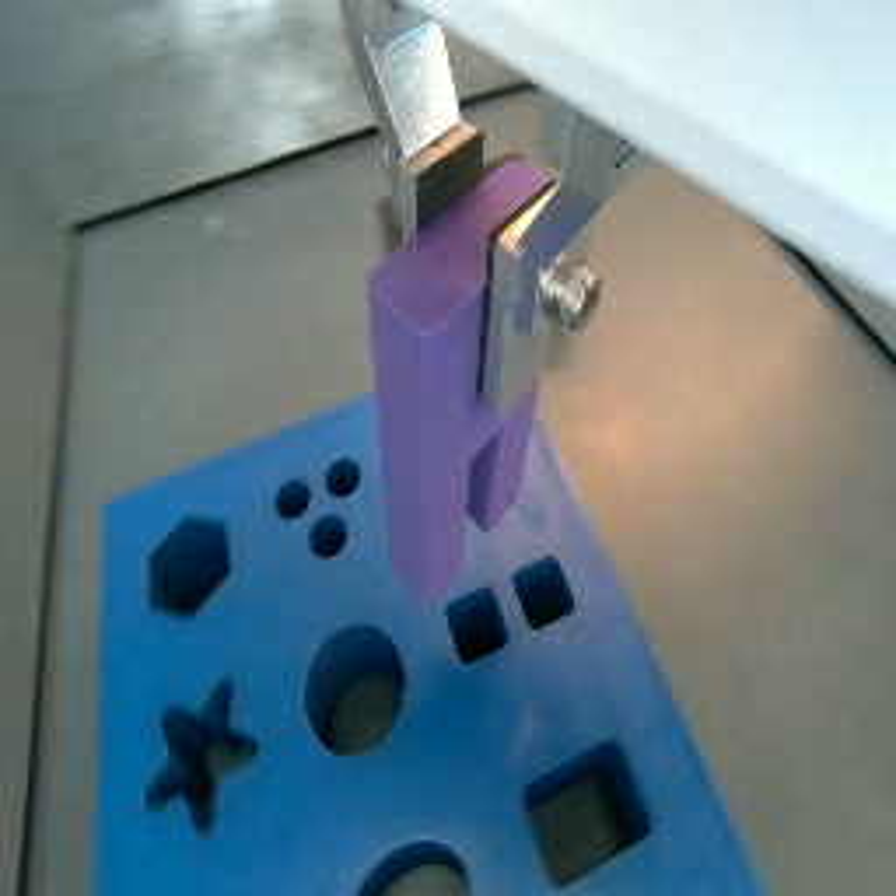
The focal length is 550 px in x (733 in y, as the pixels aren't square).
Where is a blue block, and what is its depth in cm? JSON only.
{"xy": [537, 743], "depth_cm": 22.0}
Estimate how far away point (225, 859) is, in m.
0.207
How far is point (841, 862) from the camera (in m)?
0.239
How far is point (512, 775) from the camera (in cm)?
21.5
